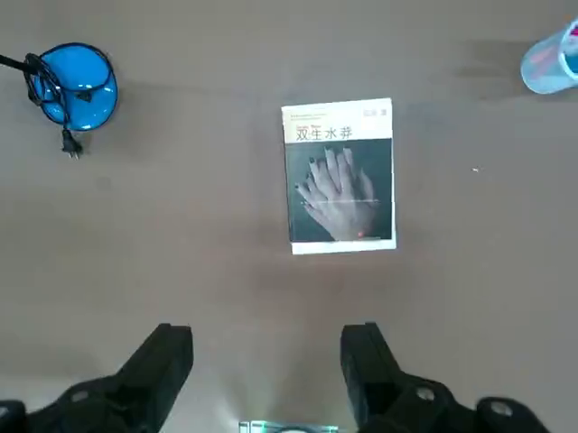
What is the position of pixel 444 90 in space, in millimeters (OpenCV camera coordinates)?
(250, -212, 567)

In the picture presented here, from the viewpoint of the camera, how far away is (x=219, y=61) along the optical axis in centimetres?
57.8

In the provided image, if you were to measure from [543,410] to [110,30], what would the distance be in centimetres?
104.1

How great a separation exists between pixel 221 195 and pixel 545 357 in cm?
66.6

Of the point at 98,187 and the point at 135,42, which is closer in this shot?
the point at 135,42

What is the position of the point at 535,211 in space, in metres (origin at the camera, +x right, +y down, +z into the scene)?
(0.417, -0.015, 0.594)

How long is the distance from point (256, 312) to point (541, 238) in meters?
0.524

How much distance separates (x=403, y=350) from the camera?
25.76 inches

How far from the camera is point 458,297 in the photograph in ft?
2.065

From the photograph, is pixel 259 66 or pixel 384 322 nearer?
pixel 259 66

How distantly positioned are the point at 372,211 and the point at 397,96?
0.639 ft

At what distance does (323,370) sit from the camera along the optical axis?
26.41 inches

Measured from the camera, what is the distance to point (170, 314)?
0.667 metres

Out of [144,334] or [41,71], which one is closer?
[41,71]

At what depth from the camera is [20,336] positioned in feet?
2.275

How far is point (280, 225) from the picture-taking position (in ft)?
2.044

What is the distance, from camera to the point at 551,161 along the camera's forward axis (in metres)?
0.578

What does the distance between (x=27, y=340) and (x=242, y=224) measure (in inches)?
19.86

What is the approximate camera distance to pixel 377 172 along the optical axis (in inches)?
21.64

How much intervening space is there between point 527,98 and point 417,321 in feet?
1.383

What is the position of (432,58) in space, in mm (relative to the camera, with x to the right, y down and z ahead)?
(226, -262, 559)
